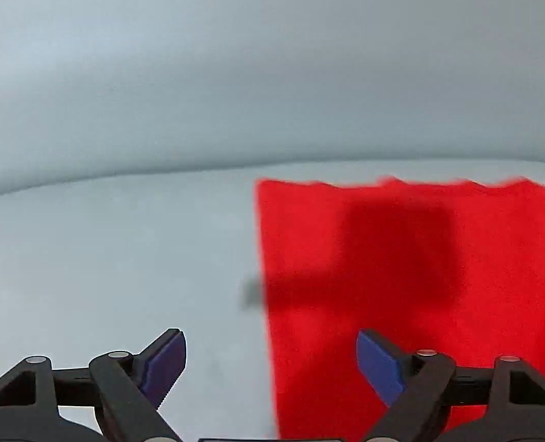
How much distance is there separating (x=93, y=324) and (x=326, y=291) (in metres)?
0.18

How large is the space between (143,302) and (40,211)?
0.17 m

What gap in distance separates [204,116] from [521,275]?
0.35 m

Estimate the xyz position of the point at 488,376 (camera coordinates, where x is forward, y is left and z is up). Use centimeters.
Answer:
(8.2, -5.6, -3.9)

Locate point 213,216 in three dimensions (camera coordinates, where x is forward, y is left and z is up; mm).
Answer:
(329, 51, 4)

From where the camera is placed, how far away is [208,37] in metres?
0.35

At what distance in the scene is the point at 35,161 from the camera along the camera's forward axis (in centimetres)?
39.8

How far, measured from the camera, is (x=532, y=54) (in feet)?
1.21

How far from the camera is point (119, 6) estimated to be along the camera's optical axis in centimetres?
31.8

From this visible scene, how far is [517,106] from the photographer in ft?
1.35

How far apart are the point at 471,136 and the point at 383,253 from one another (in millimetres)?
249

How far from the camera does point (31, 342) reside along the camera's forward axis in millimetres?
243

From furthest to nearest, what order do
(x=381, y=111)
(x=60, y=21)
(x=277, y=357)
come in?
1. (x=381, y=111)
2. (x=60, y=21)
3. (x=277, y=357)

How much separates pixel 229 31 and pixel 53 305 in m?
0.30

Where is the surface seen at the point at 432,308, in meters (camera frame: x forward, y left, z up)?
(0.267, -0.121, -0.064)

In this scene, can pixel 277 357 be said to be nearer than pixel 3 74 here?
Yes

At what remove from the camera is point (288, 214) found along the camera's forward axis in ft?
1.11

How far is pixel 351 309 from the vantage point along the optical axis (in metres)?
0.27

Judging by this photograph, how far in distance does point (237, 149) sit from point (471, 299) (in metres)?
0.29

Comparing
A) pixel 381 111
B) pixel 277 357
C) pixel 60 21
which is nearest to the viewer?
pixel 277 357

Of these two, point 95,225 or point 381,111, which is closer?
point 95,225

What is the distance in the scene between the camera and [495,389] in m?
0.07

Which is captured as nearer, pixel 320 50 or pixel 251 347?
pixel 251 347
